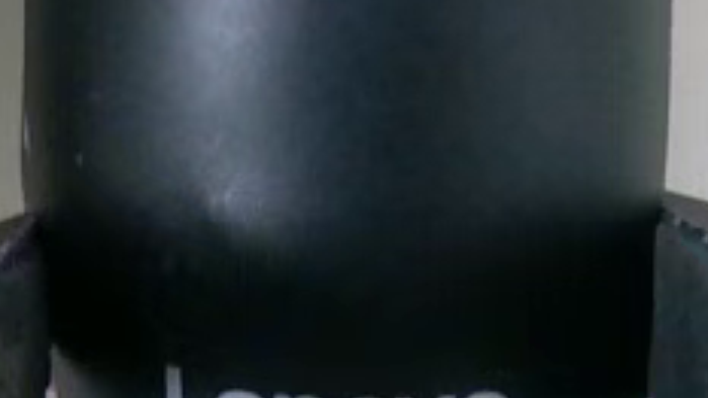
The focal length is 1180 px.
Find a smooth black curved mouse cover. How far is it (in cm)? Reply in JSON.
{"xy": [350, 4], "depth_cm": 8.3}
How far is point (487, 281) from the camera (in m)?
0.08
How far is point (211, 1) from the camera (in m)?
0.09
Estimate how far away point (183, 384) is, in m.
0.09
